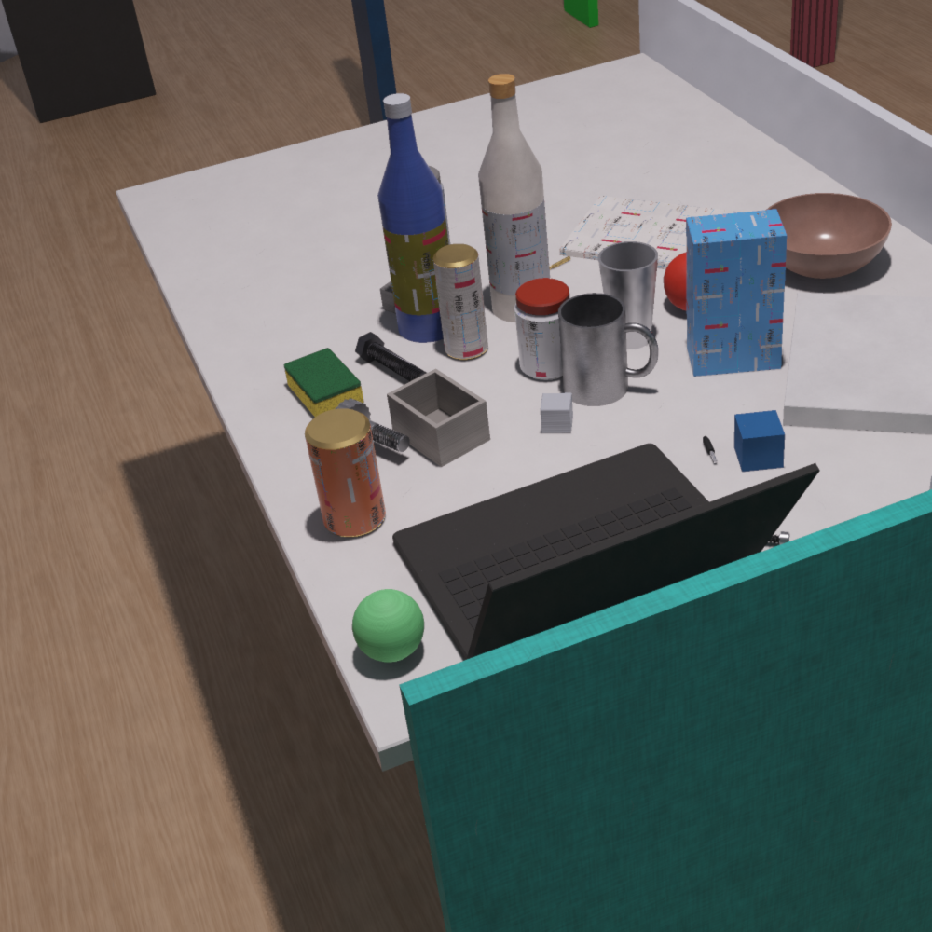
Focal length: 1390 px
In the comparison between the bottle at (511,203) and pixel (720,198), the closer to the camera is the bottle at (511,203).
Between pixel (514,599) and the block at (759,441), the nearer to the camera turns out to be pixel (514,599).
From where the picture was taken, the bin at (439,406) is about 5.2 ft away.
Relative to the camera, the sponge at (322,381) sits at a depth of 5.3 ft.
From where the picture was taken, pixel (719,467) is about 4.8 ft away.
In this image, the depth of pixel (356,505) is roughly 4.6 ft.
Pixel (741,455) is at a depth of 4.7 ft.
